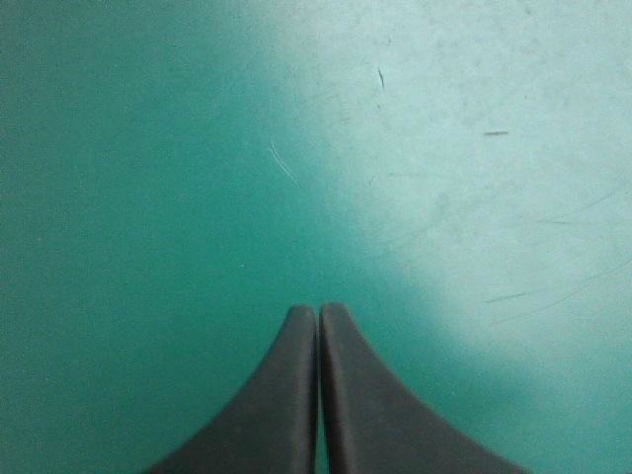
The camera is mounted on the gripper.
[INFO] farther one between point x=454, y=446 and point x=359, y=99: point x=359, y=99
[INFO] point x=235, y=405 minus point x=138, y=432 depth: -124mm
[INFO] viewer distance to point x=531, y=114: 191mm
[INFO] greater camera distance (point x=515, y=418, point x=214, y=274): point x=214, y=274
